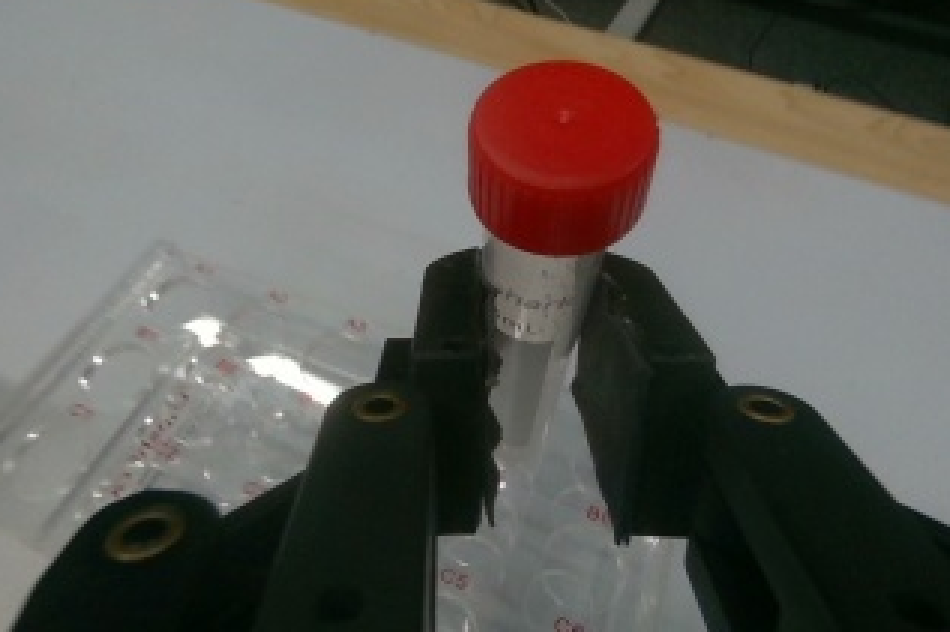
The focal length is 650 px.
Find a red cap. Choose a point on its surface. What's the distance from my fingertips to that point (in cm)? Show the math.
Where the fingertips would meet: at (521, 310), depth ≈ 11.2 cm
Red cap: at (564, 136), depth ≈ 7.0 cm
Forward = object depth − fingertip depth = 7.0 − 11.2 = -4.2 cm
Right of the fingertips ≈ 0.1 cm
Down from the fingertips ≈ -2.1 cm
Straight-line distance = √(forward² + right² + down²) = √((-4.2)² + 0.1² + (-2.1)²) = 4.7 cm
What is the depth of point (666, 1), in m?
1.62
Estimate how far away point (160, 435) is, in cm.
15.2
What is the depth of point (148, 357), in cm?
16.5
